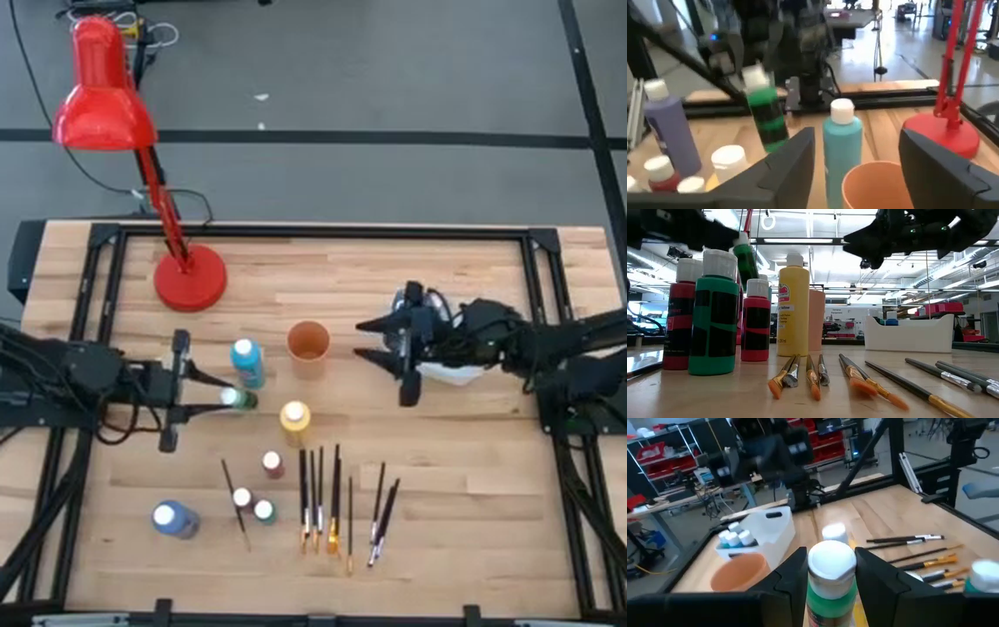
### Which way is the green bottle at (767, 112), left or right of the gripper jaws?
left

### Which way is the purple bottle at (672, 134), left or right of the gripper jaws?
left

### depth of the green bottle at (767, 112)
28.3 centimeters

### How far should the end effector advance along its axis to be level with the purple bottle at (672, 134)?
25.5 centimeters

